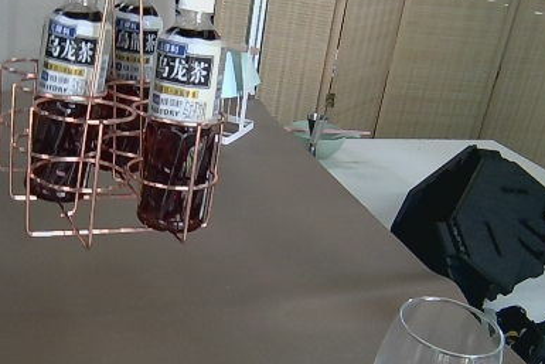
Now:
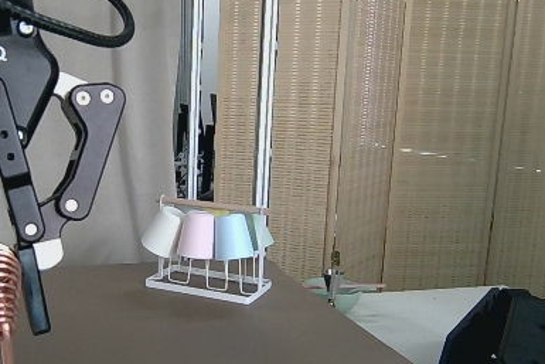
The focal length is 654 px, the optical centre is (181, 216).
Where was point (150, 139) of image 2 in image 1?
out of view
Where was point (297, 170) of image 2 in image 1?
[302, 3]
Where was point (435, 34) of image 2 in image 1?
out of view
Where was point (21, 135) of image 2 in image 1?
moved
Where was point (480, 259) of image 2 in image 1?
[479, 110]
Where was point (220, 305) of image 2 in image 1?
hidden
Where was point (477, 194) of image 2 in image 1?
[489, 42]
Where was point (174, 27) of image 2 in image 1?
out of view
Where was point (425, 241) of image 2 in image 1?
[426, 87]
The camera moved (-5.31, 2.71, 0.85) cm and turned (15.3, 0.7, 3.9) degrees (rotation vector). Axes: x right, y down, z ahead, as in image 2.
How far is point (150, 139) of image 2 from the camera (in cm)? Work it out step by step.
Match in image 1: out of view, so can't triangulate
Depth by eye ~ 204.6 cm
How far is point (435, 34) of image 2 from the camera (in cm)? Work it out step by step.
Match in image 1: out of view, so can't triangulate
Depth by eye ~ 223.8 cm
